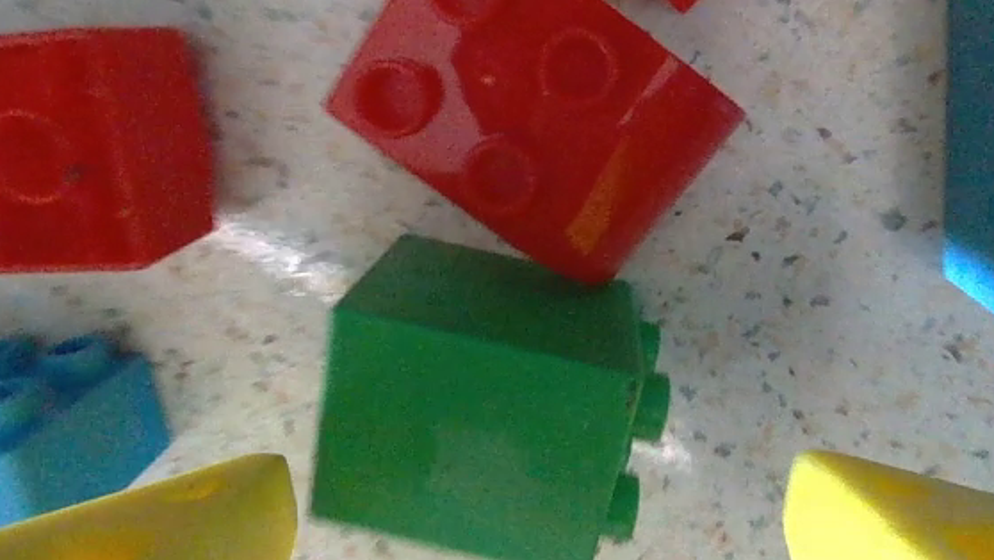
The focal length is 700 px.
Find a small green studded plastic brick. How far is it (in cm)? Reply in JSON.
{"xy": [496, 389], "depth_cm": 8.5}
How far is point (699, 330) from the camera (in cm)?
11.3
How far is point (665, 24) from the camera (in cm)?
10.0
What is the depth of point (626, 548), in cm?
12.6
